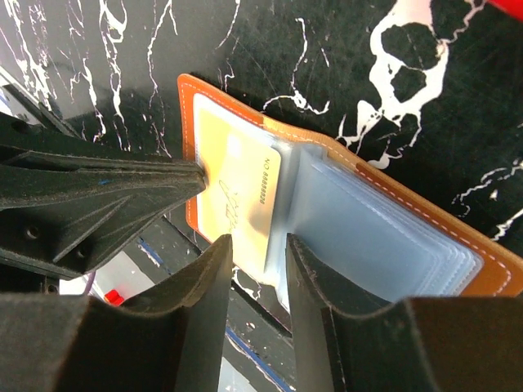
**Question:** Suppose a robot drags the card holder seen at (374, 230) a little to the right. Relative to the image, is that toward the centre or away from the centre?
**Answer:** away from the centre

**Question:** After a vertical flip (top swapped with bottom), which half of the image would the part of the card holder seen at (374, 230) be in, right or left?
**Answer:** right

